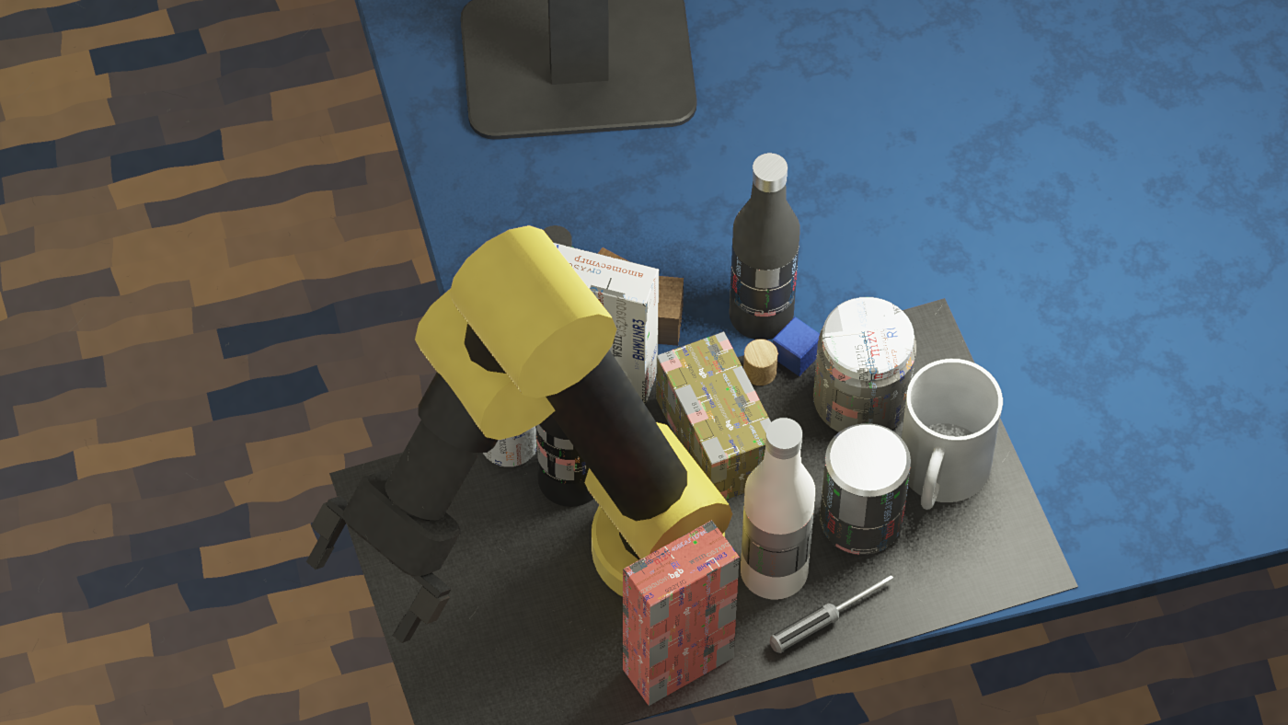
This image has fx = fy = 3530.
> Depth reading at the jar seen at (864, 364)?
310cm
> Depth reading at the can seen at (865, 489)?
304cm
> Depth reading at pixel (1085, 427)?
320cm
